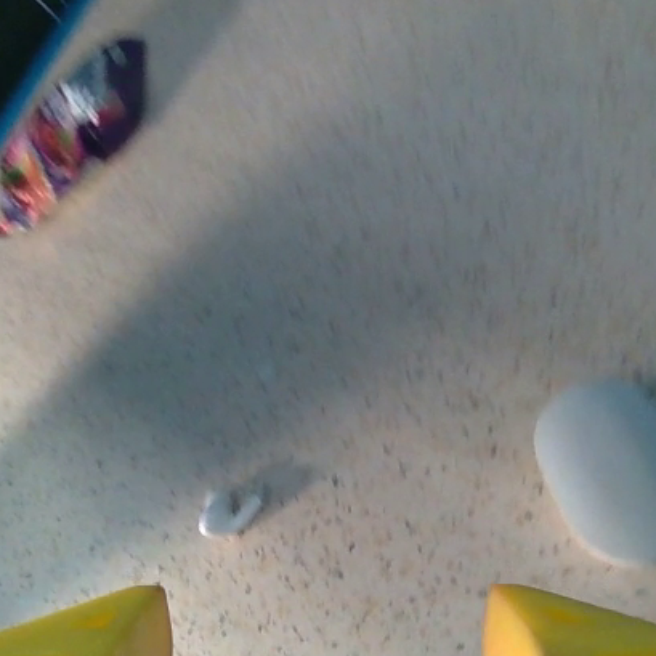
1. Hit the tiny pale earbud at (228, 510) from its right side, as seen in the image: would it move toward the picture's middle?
no
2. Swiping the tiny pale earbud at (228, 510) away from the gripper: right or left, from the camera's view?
left
